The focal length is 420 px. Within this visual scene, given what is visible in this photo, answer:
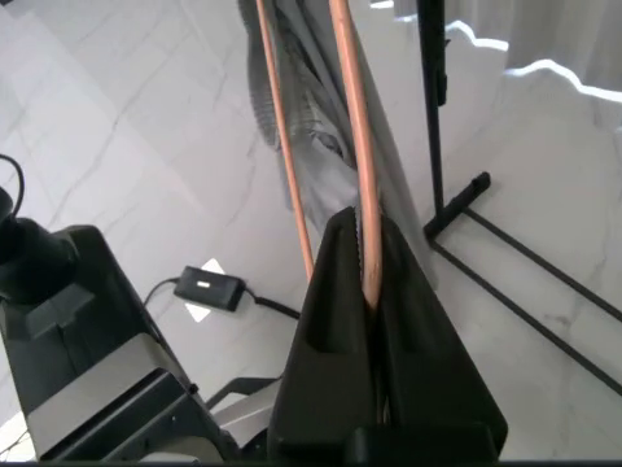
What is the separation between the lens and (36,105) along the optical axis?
2.058 metres

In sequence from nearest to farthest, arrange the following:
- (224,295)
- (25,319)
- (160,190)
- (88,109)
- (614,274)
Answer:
(25,319)
(614,274)
(224,295)
(160,190)
(88,109)

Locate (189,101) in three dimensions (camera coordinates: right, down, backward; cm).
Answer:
(-51.5, -56.0, -179.1)

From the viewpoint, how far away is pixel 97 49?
7.224 ft

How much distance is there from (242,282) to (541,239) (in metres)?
0.843

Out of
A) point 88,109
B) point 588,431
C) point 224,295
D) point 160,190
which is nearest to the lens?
point 588,431

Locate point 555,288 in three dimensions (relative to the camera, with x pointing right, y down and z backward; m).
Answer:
(0.614, 0.139, -1.026)

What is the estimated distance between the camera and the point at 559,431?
0.880 meters

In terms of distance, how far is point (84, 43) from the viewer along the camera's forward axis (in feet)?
7.445

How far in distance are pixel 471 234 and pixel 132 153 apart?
1.328 meters

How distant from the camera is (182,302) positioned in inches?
50.71

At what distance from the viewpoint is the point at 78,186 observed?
1675 mm

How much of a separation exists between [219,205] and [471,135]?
0.869 meters

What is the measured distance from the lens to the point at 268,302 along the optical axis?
1.217m

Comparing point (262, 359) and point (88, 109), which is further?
point (88, 109)

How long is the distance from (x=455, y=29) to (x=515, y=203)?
806 mm

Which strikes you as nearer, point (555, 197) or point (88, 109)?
point (555, 197)

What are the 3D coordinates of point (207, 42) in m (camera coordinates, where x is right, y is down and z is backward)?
(-0.490, -0.910, -1.996)

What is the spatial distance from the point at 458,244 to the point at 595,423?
51.8 cm

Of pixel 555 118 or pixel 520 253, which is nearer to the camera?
pixel 520 253

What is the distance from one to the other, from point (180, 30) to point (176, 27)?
0.146 ft

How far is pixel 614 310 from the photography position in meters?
0.954

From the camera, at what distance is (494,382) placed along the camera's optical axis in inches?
37.83
